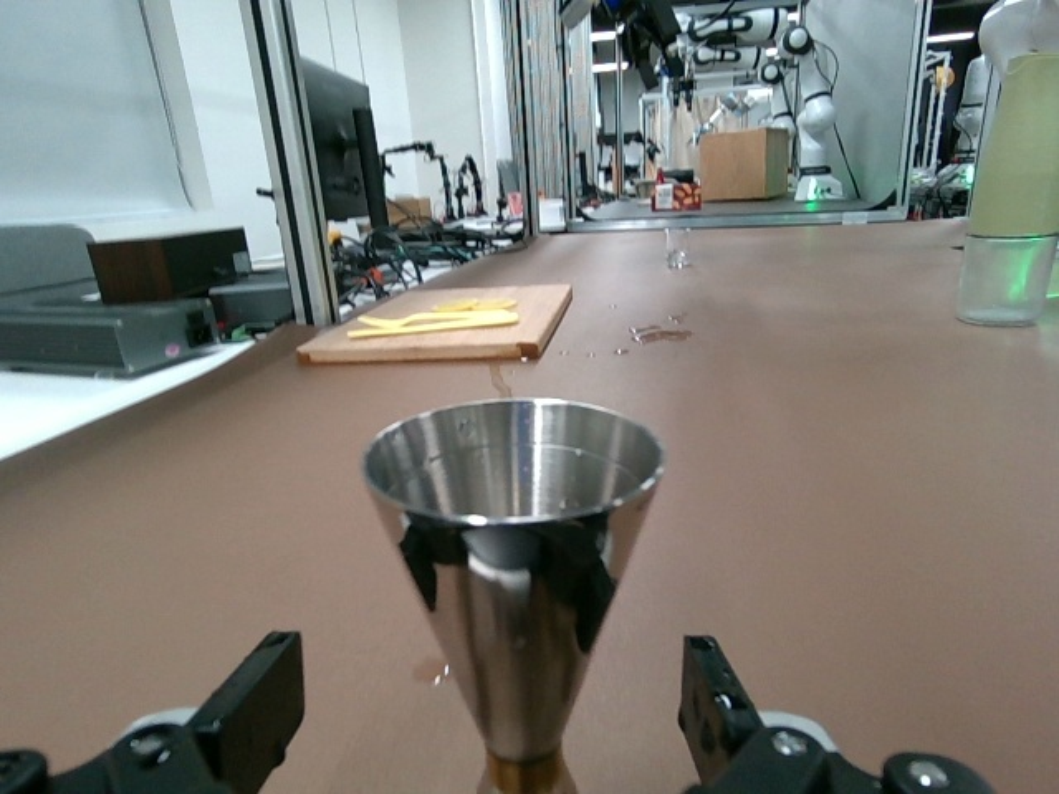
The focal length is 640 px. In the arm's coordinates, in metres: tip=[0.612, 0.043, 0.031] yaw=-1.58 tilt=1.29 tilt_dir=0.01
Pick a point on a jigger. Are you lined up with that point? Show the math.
Jigger: pixel (513, 503)
Where the gripper would land if lowered straight down: (511, 773)
Offset right in the picture ≈ 0.008 m
Offset up in the picture ≈ 0.013 m
Picture right, in the arm's axes = (cos(yaw), sin(yaw)) = (cos(-1.58), sin(-1.58)) = (-0.009, -1.000)
Picture up, in the arm's axes = (-sin(yaw), cos(yaw)) = (1.000, -0.009)
Move = offset right · picture right + offset up · picture up = 0.008 · (-0.009, -1.000) + 0.013 · (1.000, -0.009) = (0.013, -0.008) m
Goal = tip + move = (0.612, 0.043) + (0.013, -0.008) = (0.625, 0.035) m
Length of the move = √(0.013² + (-0.008)²) = 0.015 m
Lined up (within 0.02 m)? 0.015 < 0.02, so yes
